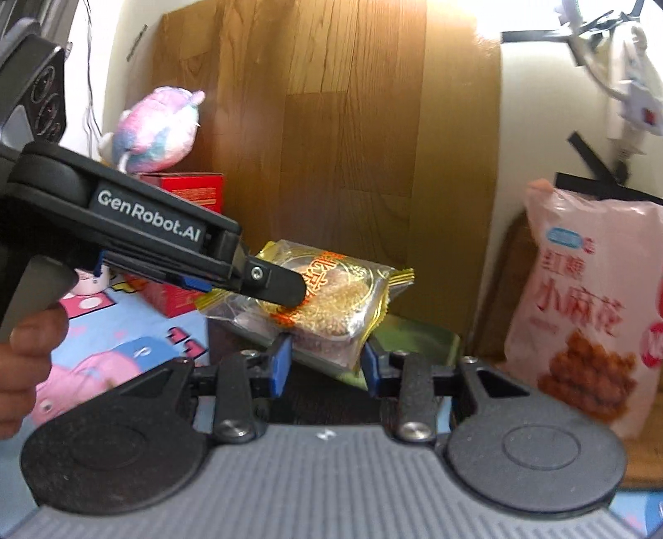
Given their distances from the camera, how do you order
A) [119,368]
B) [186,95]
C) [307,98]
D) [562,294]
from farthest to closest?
[186,95] → [307,98] → [119,368] → [562,294]

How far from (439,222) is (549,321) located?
157mm

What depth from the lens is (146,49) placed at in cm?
46.0

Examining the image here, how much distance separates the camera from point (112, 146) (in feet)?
1.17

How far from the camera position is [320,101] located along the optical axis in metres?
0.34

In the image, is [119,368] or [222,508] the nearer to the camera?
[222,508]

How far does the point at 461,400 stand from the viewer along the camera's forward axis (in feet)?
0.24

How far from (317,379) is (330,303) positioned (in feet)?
0.25

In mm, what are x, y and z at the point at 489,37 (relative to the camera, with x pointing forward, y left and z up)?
(232, -181, 253)

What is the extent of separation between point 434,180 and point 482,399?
279mm

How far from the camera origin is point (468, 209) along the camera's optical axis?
0.29m

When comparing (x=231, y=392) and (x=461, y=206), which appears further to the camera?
(x=461, y=206)

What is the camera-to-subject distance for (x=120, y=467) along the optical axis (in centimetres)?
3.8

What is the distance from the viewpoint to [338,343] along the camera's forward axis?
13.8 centimetres

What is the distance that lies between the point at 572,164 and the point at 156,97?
554 millimetres

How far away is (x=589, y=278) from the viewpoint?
19.9cm

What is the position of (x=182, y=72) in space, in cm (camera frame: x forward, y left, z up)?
(43.5, 25.9, 35.3)

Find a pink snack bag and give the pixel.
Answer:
(588,324)
